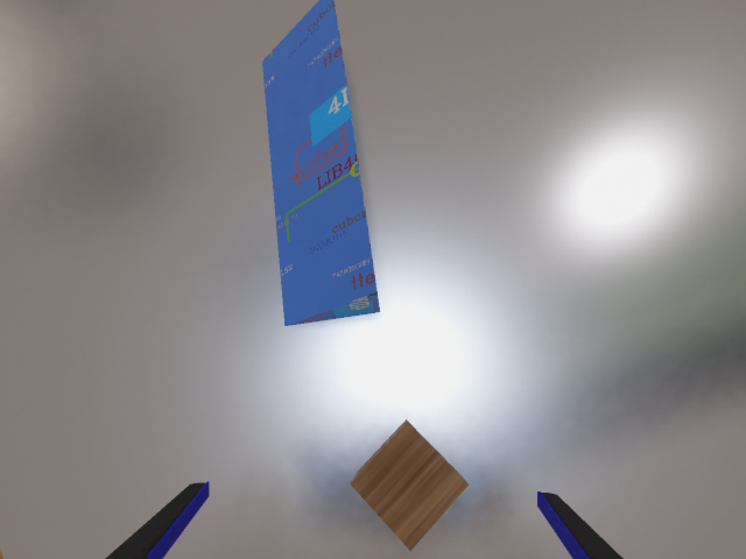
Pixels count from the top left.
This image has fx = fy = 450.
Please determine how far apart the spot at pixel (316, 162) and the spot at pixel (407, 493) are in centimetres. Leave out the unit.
14.3
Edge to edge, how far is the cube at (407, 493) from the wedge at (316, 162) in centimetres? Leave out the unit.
4.9
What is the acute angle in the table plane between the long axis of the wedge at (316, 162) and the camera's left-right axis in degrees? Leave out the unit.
82
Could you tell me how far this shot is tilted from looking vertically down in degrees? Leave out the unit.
16
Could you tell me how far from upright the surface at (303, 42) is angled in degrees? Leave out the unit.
49
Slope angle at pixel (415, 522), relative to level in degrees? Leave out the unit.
0
